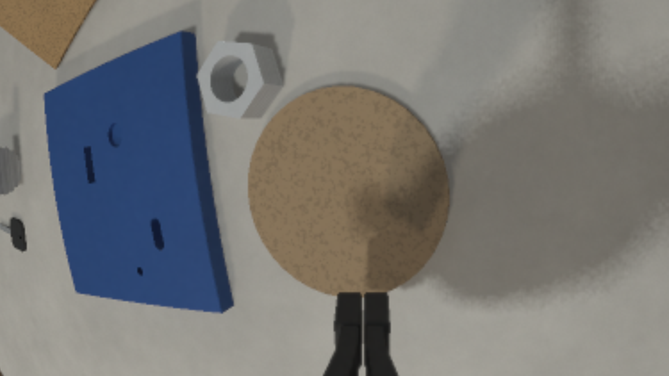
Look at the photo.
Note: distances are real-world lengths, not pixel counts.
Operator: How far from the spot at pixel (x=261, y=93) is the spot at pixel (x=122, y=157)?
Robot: 10.0 cm.
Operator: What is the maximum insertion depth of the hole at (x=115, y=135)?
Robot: 0.3 cm.
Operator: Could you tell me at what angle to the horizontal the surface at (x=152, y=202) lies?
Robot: 0 deg.
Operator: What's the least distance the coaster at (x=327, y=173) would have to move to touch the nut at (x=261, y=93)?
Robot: 0.6 cm.
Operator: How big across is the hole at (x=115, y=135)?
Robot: 1.4 cm.
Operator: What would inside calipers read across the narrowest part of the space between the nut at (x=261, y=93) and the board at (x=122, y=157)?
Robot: 1.3 cm.
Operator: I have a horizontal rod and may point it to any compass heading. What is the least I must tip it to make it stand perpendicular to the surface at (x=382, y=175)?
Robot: 90 deg.
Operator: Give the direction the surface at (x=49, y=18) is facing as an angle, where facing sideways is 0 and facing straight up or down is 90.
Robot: 51 deg.
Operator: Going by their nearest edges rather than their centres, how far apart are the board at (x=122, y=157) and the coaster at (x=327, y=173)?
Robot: 2.4 cm.
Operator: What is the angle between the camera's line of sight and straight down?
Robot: 24 deg.
